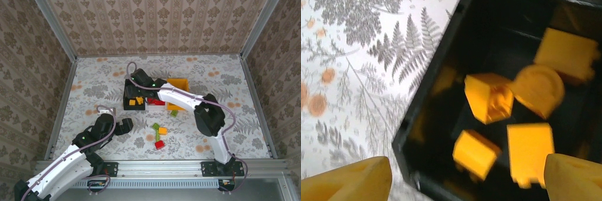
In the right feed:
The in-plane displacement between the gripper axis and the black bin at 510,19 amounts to 39 mm to the right and 33 mm up.
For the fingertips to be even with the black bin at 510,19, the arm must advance 131 mm.
